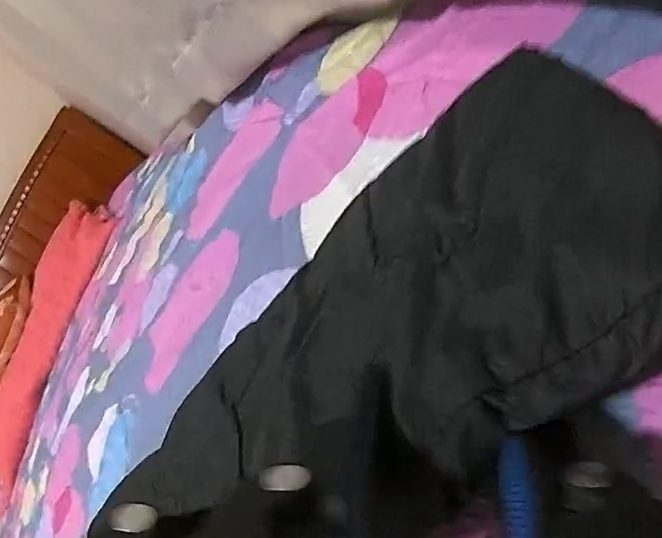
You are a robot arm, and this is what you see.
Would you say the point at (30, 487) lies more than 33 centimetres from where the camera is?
Yes.
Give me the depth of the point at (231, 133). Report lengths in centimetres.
Roughly 51.5 centimetres.
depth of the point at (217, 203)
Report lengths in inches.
Roughly 16.6 inches.
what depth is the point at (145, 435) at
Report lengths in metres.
Roughly 0.313 metres.
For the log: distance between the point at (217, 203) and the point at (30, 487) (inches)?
Roughly 29.4 inches.
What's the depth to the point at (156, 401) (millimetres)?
Roughly 319 millimetres.
